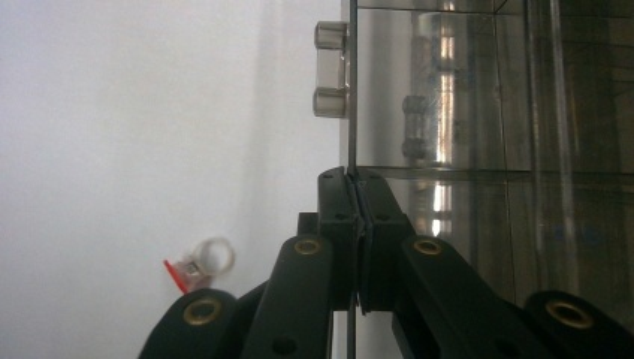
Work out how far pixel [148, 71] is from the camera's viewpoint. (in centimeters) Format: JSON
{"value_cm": 19.8}
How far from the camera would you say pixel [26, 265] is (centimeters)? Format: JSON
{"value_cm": 17.8}
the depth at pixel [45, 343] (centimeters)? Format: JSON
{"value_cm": 17.3}
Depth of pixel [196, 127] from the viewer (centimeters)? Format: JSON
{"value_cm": 19.5}
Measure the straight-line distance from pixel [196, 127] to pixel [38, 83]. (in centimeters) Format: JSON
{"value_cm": 9.8}
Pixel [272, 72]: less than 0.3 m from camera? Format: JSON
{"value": true}
